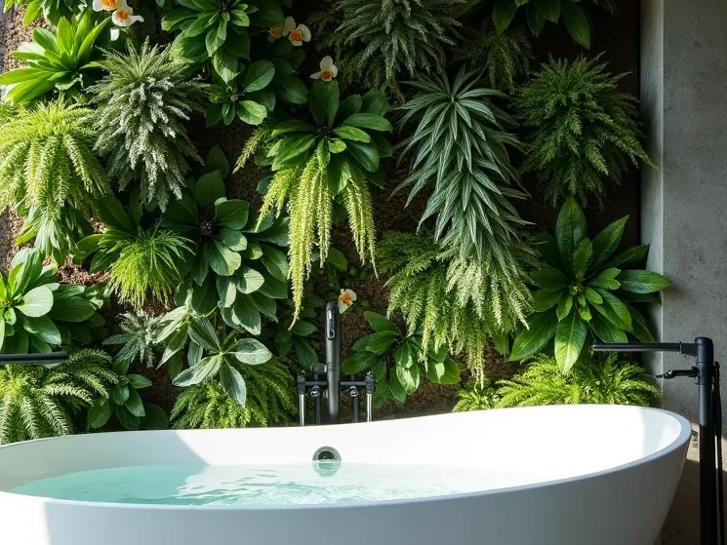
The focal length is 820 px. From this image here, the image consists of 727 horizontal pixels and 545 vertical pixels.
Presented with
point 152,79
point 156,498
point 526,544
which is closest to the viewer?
point 526,544

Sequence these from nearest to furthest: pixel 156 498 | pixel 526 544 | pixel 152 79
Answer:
pixel 526 544 < pixel 156 498 < pixel 152 79

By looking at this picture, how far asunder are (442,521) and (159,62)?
1.85 meters

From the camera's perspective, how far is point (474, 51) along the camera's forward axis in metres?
3.00

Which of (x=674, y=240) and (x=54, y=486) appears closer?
(x=54, y=486)

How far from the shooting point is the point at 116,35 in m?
2.83

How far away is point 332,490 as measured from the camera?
240cm

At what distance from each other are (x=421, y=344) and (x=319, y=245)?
52cm

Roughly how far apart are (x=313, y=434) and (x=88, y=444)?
2.33 feet

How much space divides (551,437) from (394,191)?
3.23 feet

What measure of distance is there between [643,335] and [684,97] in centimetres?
85

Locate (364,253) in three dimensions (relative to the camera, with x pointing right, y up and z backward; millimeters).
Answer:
(3, 70, -2981)

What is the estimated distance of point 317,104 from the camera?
2933 mm

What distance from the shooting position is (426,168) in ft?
9.38

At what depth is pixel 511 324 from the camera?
9.39 ft

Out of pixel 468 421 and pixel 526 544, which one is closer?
pixel 526 544

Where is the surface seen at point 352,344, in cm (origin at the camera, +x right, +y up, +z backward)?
(-4, -27, -306)

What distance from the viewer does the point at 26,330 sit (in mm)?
2668

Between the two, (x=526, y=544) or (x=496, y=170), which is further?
(x=496, y=170)

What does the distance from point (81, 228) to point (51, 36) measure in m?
0.66

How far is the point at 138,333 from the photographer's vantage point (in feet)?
9.49

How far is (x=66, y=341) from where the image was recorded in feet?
9.10

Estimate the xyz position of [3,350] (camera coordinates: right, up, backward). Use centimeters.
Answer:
(-118, -26, -264)
